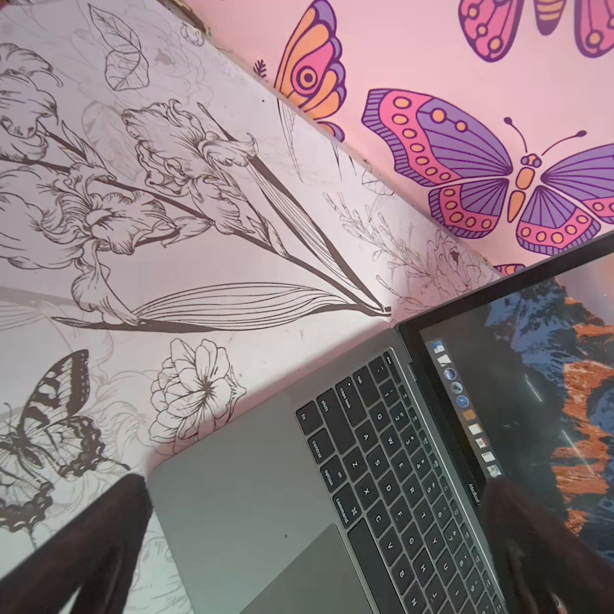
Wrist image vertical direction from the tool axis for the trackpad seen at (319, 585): down
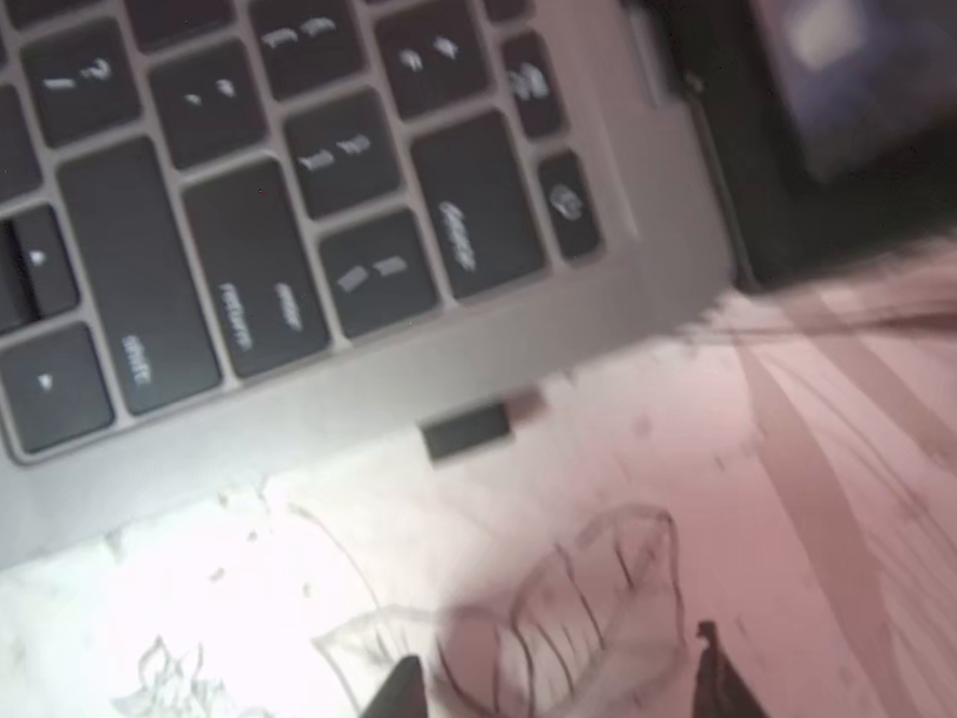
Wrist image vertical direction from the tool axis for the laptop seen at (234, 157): up
